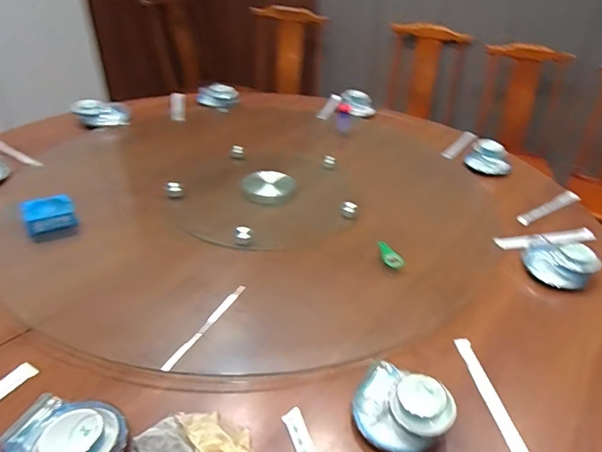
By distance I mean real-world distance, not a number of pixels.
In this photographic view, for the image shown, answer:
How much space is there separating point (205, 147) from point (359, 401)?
1084 millimetres

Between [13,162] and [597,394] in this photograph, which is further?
[13,162]

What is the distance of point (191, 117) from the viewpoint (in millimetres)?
1848

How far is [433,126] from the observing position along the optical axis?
200.4 centimetres

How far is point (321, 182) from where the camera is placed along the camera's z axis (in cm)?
141.1

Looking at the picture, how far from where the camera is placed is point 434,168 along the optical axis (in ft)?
5.13

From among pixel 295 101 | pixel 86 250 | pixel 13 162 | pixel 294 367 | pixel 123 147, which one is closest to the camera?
pixel 294 367

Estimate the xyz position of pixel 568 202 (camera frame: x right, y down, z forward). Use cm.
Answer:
(86.3, -7.6, 135.3)

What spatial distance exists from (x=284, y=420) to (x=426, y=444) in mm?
233

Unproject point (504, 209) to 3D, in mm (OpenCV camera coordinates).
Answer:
(639, -52, 1340)

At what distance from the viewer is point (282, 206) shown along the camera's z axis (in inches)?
51.32

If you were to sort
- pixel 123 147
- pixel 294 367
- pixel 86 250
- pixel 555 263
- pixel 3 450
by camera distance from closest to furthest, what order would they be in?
pixel 3 450 → pixel 294 367 → pixel 555 263 → pixel 86 250 → pixel 123 147

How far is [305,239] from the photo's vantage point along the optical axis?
117.9 cm

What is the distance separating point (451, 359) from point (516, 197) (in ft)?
2.57

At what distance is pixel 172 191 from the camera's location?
1.34m

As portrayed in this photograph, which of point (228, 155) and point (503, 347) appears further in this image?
point (228, 155)

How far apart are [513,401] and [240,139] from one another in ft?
4.07

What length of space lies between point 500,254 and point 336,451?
0.70 meters

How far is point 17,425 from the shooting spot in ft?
2.37

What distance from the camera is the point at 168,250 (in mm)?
1165

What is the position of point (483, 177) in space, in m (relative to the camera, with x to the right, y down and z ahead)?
(0.648, -0.172, 1.526)

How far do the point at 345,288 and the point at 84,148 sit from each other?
1.08 metres

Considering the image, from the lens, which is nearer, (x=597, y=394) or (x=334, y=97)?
(x=597, y=394)
